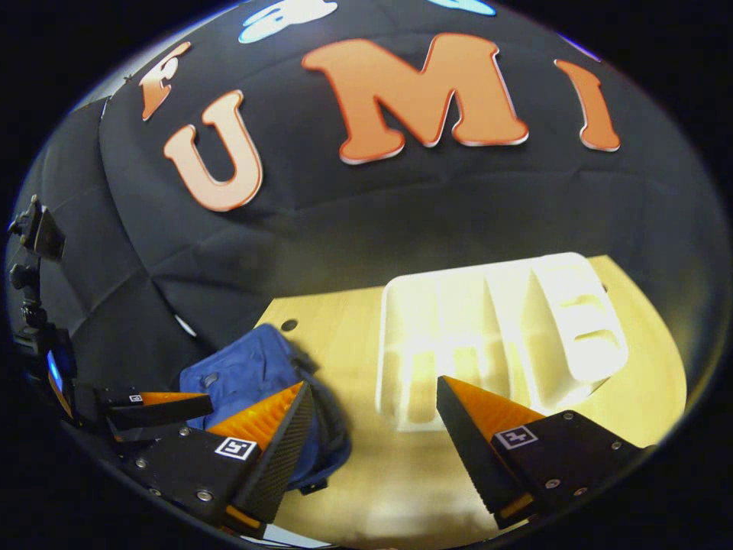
How distant is the point at (x=560, y=321) from the white cutlery tray located at (x=498, y=321)?
A: 361 millimetres
B: 167 millimetres
Answer:
B
What distance separates the schoolbag located at (x=247, y=371) from the camera?
A: 399 millimetres
B: 235 millimetres
Answer:
A
Which object has the greater depth, the point at (x=571, y=270) or the point at (x=560, y=321)?
A: the point at (x=560, y=321)
B: the point at (x=571, y=270)
Answer:
B
Compare the depth of the point at (x=314, y=348) and the white cutlery tray located at (x=498, y=321); which is closer to the camera?
A: the point at (x=314, y=348)
B: the white cutlery tray located at (x=498, y=321)
Answer:
B
What's the range from the camera to the point at (x=466, y=289)?
A: 390 millimetres
B: 253 millimetres
Answer:
A
From the camera, how far is the point at (x=456, y=372)?
A: 1702 millimetres
B: 3540 millimetres
C: 394 millimetres
D: 819 millimetres
Answer:
C
which is deeper the point at (x=462, y=445) or the point at (x=493, y=284)
A: the point at (x=493, y=284)
B: the point at (x=462, y=445)
Answer:
A
what is distance between the point at (x=466, y=289) and the schoolbag located at (x=247, y=371)
A: 441 millimetres
B: 886 millimetres
Answer:
A
